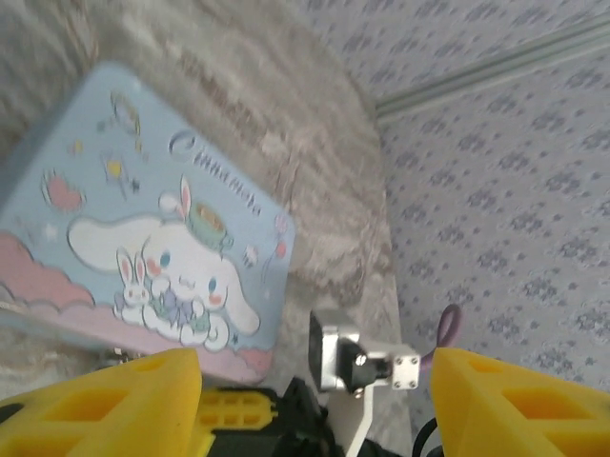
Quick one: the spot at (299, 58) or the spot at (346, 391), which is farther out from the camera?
The spot at (299, 58), I'd say.
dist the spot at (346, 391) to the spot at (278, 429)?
That's roughly 46 mm.
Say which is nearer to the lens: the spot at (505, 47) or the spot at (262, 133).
Going with the spot at (262, 133).
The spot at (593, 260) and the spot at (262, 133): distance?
About 556 mm apart.
